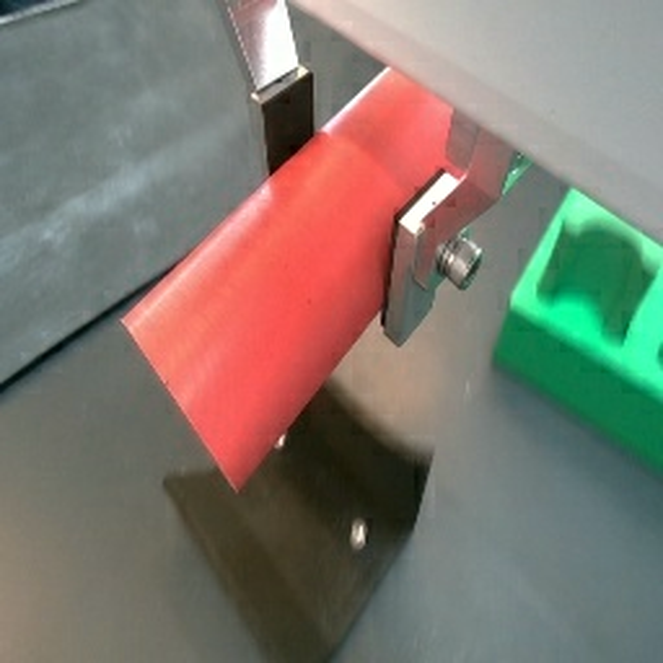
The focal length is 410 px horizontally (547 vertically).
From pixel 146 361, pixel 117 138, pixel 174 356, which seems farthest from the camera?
pixel 117 138

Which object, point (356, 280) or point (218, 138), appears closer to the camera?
point (356, 280)

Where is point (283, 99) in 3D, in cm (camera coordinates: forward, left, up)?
(14.6, 1.5, 6.3)

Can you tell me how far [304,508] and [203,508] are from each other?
2.56 inches

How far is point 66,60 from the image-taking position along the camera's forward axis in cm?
37.2

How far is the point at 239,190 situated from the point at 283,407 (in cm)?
35.1

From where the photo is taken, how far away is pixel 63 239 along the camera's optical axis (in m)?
0.357

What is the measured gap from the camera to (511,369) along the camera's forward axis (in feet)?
1.076

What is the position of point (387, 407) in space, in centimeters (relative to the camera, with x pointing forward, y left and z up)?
(31.5, -4.9, -4.5)

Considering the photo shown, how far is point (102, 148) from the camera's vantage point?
378mm

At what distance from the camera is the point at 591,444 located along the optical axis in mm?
294

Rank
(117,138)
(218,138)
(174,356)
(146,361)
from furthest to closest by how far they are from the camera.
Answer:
(218,138) → (117,138) → (146,361) → (174,356)

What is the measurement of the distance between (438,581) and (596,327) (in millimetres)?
175

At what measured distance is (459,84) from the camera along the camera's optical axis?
7.0 cm

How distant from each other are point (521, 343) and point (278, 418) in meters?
0.252

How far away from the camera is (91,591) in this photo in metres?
0.251

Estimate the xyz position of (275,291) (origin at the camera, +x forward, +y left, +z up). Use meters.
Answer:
(0.118, 0.014, 0.009)

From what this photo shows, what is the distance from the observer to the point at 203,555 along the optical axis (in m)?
0.261

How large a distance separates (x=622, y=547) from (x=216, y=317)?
0.285 meters

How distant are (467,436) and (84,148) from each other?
38.5 centimetres

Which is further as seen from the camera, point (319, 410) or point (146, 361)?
point (146, 361)

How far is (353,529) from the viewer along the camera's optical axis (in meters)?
0.258

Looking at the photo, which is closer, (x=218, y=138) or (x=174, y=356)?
(x=174, y=356)
